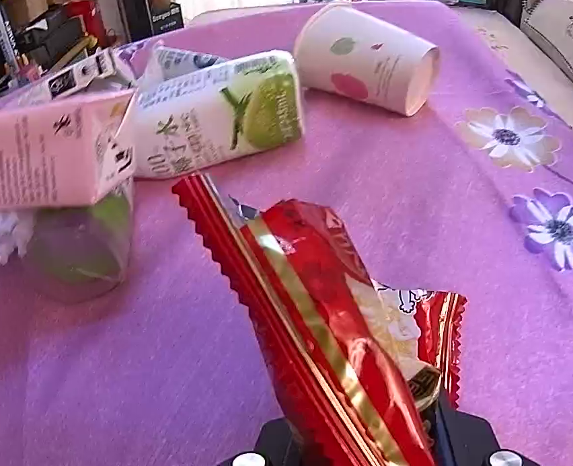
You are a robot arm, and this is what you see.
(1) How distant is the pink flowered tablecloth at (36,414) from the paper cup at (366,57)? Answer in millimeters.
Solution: 273 millimeters.
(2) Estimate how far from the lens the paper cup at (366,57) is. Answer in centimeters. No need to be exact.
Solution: 25 centimeters.
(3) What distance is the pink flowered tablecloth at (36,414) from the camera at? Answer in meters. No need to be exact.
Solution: 0.15 meters.
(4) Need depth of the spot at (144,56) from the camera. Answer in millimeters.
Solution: 355 millimeters.
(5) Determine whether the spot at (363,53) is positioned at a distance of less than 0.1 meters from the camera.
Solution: No.
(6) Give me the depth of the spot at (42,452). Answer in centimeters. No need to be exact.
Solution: 14 centimeters.
